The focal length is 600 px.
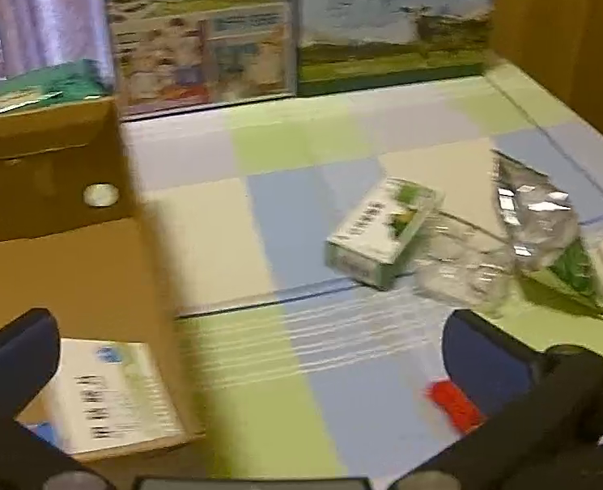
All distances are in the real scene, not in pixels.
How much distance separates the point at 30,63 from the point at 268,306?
1322 mm

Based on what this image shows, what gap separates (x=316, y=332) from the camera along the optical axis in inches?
18.26

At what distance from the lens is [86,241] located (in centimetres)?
52.6

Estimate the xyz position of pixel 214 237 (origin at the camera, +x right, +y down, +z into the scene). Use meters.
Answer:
(-0.079, -0.007, 0.546)

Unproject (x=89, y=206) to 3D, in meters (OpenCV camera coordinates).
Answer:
(-0.192, -0.032, 0.526)

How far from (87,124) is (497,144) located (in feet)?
1.469

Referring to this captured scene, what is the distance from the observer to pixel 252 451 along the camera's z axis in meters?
0.383

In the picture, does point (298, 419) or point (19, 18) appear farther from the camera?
point (19, 18)

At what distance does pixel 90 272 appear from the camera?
49.7 cm

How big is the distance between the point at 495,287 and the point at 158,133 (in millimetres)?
413

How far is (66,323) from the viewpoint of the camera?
0.455 m

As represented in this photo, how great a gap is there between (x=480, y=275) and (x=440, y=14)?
1.286ft

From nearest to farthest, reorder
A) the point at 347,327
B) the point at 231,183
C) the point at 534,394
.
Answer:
the point at 534,394
the point at 347,327
the point at 231,183

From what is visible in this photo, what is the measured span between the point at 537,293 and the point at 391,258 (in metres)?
0.134

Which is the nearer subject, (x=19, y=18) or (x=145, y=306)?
(x=145, y=306)

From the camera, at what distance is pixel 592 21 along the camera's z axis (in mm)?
991

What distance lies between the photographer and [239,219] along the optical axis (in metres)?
0.565

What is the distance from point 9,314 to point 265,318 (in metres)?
0.211

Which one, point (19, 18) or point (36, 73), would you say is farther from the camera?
point (19, 18)

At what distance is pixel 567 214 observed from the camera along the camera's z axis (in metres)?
0.496

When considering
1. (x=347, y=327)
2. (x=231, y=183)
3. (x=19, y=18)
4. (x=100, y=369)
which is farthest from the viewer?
(x=19, y=18)

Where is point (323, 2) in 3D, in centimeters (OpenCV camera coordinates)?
(2.8, -28.1, 66.5)

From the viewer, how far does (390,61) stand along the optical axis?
74.2 cm
